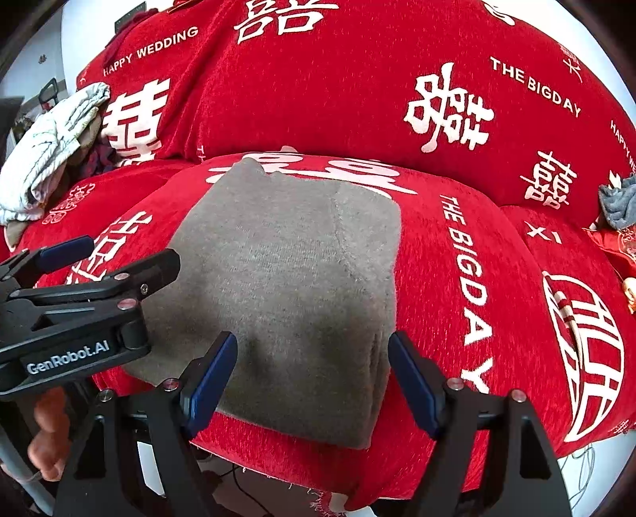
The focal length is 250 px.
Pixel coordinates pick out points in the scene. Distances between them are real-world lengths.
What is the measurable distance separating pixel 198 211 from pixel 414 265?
220 mm

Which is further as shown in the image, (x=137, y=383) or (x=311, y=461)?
(x=137, y=383)

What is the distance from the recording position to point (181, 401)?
2.54 inches

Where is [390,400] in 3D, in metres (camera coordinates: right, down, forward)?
(0.055, 0.091, 0.150)

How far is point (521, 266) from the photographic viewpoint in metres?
0.24

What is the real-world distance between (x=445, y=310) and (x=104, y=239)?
0.47 m

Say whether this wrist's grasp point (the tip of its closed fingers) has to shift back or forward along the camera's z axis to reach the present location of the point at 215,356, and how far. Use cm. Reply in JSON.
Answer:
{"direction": "back", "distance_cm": 4.1}

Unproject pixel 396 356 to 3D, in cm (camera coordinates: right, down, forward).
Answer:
(3.9, 3.9, 10.3)

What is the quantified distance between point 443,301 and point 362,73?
43.4 cm

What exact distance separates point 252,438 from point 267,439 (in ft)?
0.04

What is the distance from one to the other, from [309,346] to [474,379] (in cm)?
14.4

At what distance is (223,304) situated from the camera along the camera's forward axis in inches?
6.06

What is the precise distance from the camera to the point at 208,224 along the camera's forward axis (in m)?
0.20

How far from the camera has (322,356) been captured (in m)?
0.13

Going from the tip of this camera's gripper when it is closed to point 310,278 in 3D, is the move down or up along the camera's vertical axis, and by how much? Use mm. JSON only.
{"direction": "up", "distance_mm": 31}

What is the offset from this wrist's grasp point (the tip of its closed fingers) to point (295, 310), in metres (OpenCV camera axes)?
(-0.011, -0.012, 0.021)

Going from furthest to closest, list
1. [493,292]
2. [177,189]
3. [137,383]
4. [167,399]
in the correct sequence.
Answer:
[177,189]
[493,292]
[137,383]
[167,399]

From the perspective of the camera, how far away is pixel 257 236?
19.6 centimetres

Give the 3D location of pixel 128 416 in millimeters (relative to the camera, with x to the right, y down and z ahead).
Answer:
(-62, 49, 54)

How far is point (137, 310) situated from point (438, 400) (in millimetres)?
101

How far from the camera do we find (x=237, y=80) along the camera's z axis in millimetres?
402

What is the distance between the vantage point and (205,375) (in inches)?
3.04

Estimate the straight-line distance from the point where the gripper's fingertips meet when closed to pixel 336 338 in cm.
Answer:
1.5

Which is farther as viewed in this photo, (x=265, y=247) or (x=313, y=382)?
(x=265, y=247)

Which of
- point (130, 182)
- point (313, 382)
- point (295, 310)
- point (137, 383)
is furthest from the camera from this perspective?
point (130, 182)

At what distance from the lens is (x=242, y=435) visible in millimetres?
156
